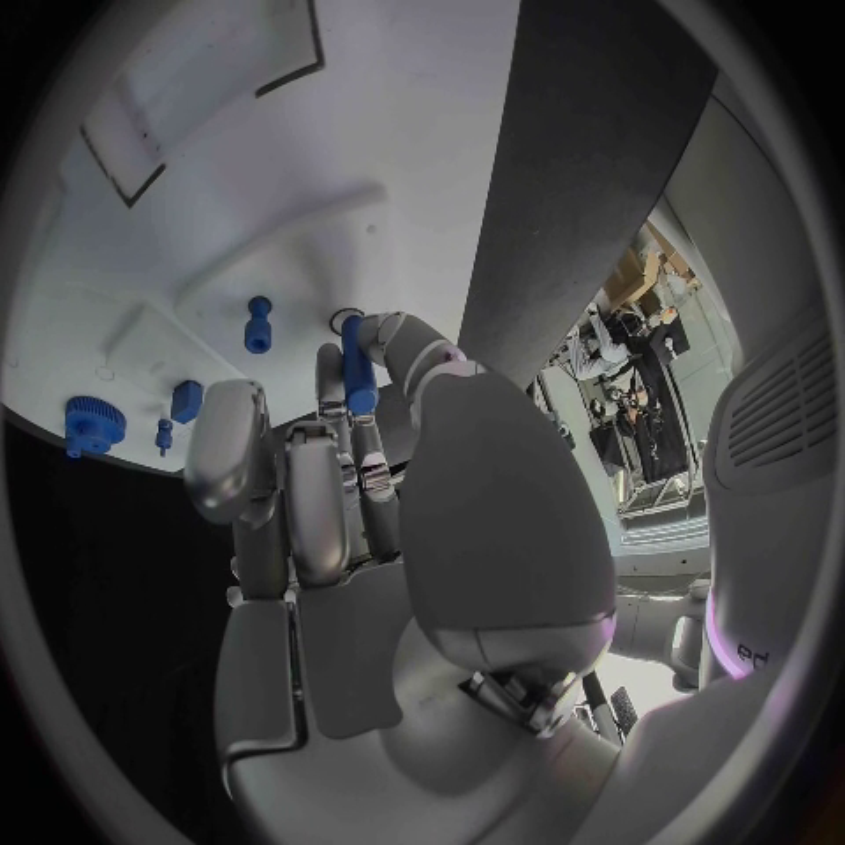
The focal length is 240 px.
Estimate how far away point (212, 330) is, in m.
0.10
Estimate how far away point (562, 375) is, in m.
3.07
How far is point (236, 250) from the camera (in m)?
0.07
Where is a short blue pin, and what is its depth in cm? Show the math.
Location: (261, 324)
Edge pixels: (258, 296), (258, 354)
Size in pixels = 354 - 296 = 58 px
Real size ≈ 2.3 cm
Distance from the camera = focal length × real size / size in pixels = 240 × 2.3 / 58 = 9.5 cm
